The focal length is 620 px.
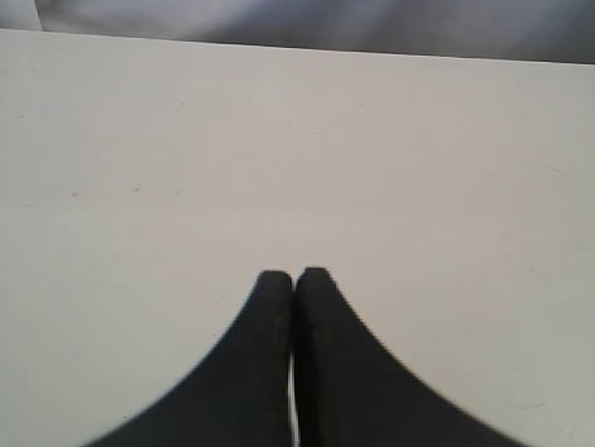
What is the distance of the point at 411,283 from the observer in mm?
390

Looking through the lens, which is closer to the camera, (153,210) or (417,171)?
(153,210)

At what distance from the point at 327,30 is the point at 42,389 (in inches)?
26.12

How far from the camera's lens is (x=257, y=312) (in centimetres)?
9.8

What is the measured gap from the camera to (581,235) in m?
0.438

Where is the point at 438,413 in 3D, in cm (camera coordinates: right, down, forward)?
(1.6, 2.1, 7.1)

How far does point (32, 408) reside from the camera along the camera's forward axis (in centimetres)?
30.9

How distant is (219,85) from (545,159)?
0.993 feet

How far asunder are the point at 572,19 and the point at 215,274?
2.345ft

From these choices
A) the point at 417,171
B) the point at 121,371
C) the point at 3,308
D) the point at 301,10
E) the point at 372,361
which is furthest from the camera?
the point at 301,10

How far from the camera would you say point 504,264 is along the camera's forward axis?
41.0 cm

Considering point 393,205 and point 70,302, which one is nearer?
point 70,302

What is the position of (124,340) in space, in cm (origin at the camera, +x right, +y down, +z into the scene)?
(-9.4, 6.3, 34.3)

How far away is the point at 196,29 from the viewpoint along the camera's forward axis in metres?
0.848

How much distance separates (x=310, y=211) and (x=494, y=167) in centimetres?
16.5

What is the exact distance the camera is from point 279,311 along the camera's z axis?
0.098 metres

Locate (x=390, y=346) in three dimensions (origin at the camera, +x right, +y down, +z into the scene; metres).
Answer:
(0.051, 0.067, 0.351)

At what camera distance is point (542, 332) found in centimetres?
36.6

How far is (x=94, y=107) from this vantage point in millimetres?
546

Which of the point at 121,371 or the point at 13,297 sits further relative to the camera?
the point at 13,297

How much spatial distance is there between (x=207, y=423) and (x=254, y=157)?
43.3 centimetres

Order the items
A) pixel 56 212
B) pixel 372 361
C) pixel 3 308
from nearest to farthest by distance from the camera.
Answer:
pixel 372 361
pixel 3 308
pixel 56 212

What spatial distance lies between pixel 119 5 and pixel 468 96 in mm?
499
